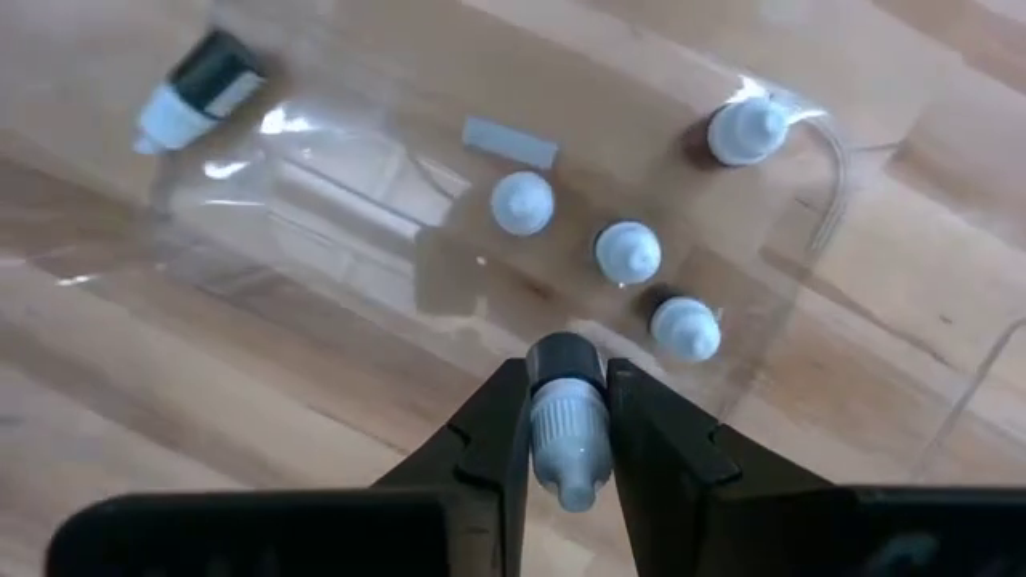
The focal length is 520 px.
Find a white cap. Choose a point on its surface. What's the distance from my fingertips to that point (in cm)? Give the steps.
Where the fingertips would meet: pixel (571, 378), depth ≈ 10.9 cm
White cap: pixel (629, 254), depth ≈ 14.3 cm
Ahead = object depth - fingertip depth = 14.3 - 10.9 = 3.4 cm
Right of the fingertips ≈ 1.9 cm
Down from the fingertips ≈ -2.8 cm
Total distance = sqrt(ahead^2 + right^2 + down^2) = sqrt(3.4^2 + 1.9^2 + (-2.8)^2) = 4.8 cm
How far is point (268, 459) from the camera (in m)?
0.207
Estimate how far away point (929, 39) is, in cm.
16.9
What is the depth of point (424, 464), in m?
0.064
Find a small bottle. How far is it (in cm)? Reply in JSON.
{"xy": [215, 79], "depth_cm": 16.3}
